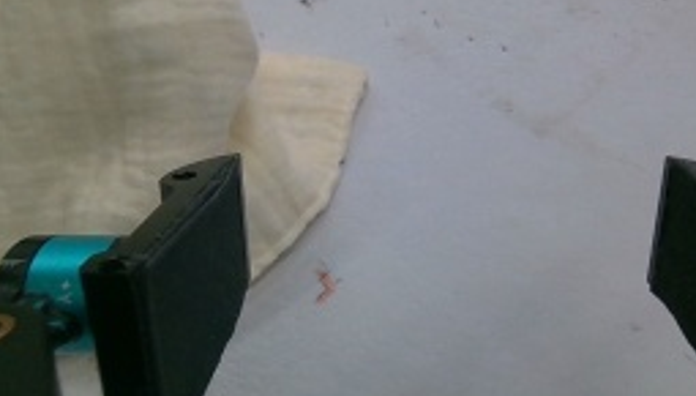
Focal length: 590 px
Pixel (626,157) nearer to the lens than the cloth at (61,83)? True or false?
false
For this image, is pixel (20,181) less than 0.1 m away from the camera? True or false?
false
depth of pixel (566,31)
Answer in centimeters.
approx. 23.3 cm
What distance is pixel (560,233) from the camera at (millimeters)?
approx. 178 mm
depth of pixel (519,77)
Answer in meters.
approx. 0.220 m
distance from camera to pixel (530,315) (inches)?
approx. 6.5 in
